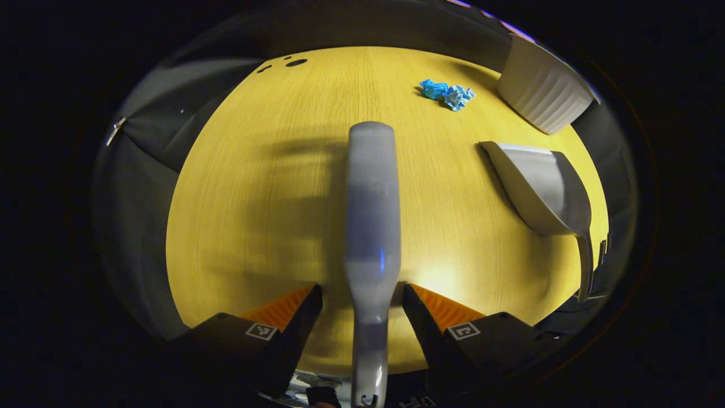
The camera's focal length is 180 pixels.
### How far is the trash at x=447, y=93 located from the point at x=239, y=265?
33.8cm

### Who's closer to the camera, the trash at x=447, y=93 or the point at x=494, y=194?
The point at x=494, y=194

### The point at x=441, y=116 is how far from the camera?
19.2cm

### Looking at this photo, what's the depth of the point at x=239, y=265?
13.2cm

